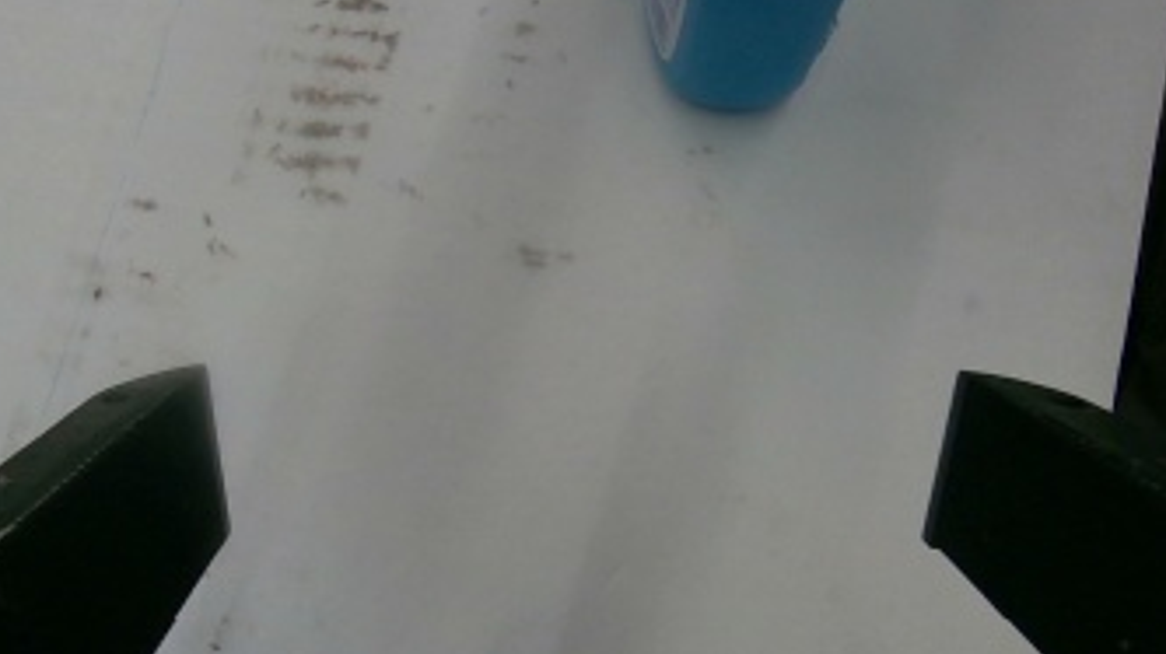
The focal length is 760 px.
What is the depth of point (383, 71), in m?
0.240
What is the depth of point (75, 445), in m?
0.075
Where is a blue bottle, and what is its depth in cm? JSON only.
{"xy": [740, 5], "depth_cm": 18.0}
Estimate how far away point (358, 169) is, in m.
0.234
